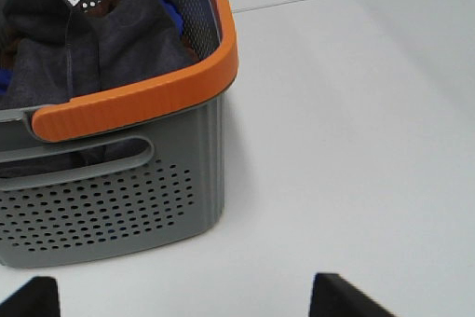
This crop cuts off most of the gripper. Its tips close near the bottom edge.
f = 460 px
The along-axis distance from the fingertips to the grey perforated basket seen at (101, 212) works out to 24.1cm.
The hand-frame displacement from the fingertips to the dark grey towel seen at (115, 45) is 6.8cm to the left, 3.8cm up and 42.5cm forward.
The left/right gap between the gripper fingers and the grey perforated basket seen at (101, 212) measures 6.3cm to the left.
